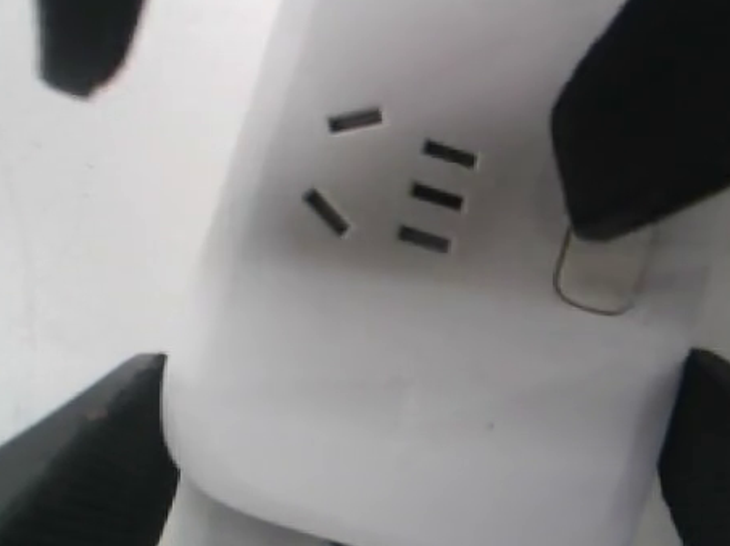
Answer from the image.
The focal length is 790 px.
pre-approach TCP alignment for the rounded-square white switch:
right 2.4 centimeters and up 2.8 centimeters
sensor-to-rounded-square white switch distance:
10.9 centimeters
